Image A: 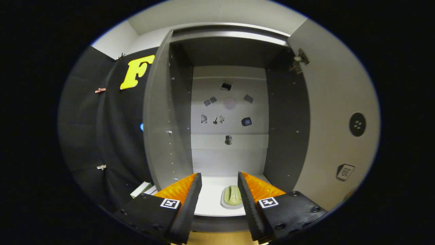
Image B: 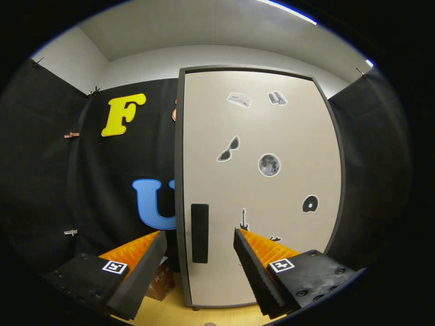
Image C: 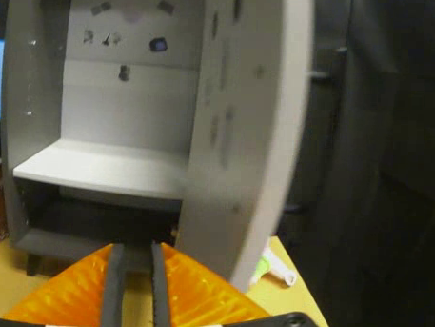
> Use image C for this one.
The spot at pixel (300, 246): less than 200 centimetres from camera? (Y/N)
Y
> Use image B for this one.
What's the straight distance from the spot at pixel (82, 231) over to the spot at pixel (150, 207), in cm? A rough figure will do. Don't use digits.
Forty-nine centimetres
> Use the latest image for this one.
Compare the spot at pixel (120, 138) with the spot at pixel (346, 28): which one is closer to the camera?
The spot at pixel (120, 138)
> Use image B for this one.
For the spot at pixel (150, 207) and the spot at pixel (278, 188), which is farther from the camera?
The spot at pixel (150, 207)
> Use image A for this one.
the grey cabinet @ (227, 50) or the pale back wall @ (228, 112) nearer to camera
The grey cabinet
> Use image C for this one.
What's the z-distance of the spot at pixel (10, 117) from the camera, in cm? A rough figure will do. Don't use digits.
Forty-four centimetres
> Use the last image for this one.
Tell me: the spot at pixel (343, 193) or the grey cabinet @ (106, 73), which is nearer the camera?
The grey cabinet @ (106, 73)
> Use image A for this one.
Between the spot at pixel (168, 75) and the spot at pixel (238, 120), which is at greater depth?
The spot at pixel (238, 120)
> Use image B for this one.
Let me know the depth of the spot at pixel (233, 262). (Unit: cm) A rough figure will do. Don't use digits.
Twenty-three centimetres
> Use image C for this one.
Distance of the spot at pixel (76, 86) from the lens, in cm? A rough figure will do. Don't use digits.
Sixty-nine centimetres
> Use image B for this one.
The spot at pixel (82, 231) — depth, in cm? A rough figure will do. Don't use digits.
Forty-eight centimetres
